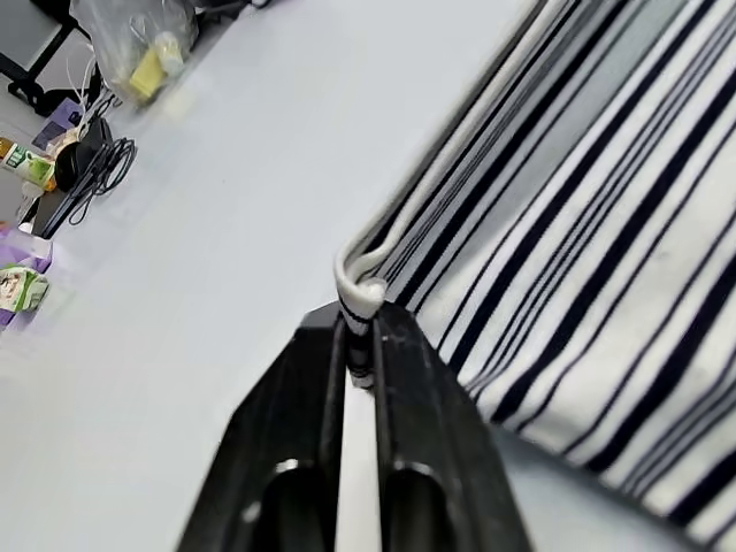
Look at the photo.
1. Which of these two is further from the camera: the plastic bag seen at [132, 40], the folded hem seen at [359, 289]?
the plastic bag
2. does the spot at pixel [493, 286] sit further than 0.17 meters away from the lens
no
3. Who is nearer to the camera, the spot at pixel [142, 153] or the spot at pixel [575, 512]?
the spot at pixel [575, 512]
4. If I'm looking through this camera, how far away is the spot at pixel [413, 345]?
0.074 meters
5. The folded hem seen at [359, 289] from the plastic bag seen at [132, 40], distance?
0.707 meters
6. How far back from the lens is the spot at pixel [616, 231]?
0.101 meters
7. How much distance separates the camera from the spot at pixel [643, 250]?
0.096 meters
8. If you stretched a string from the spot at pixel [643, 250] straight to the spot at pixel [616, 231], how long would it be?
0.009 meters
